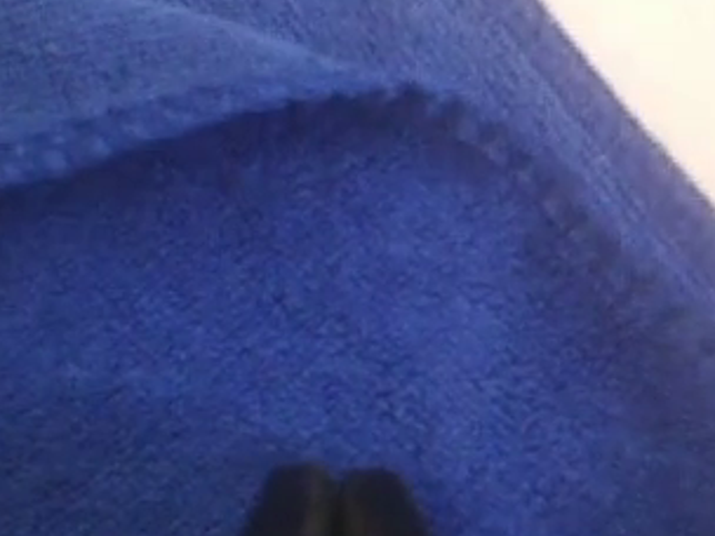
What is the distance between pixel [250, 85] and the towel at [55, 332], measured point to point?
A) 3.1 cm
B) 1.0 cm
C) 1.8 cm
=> A)
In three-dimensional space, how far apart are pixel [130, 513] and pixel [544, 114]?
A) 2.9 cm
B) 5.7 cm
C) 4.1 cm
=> B)
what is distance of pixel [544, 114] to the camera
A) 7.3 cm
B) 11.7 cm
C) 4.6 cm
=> B)
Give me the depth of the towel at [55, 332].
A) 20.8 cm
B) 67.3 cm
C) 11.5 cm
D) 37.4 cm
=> C)
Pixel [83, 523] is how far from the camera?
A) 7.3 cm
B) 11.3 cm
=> B)
